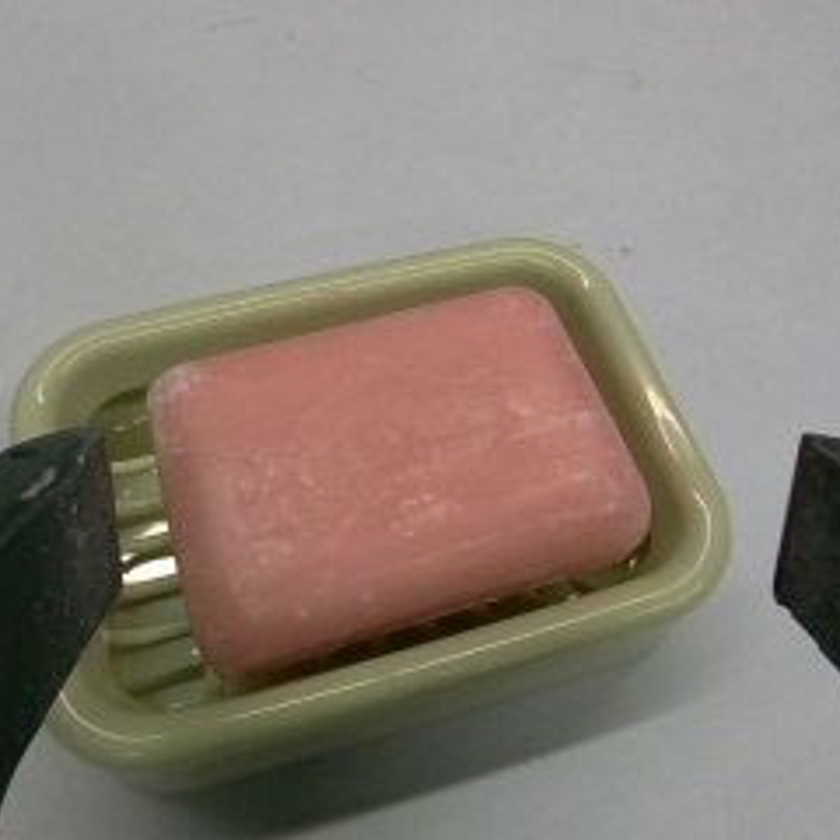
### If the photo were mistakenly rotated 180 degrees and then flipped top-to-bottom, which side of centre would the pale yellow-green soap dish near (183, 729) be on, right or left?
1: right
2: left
1: right

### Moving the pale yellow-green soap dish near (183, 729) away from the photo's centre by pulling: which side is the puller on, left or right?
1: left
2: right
1: left

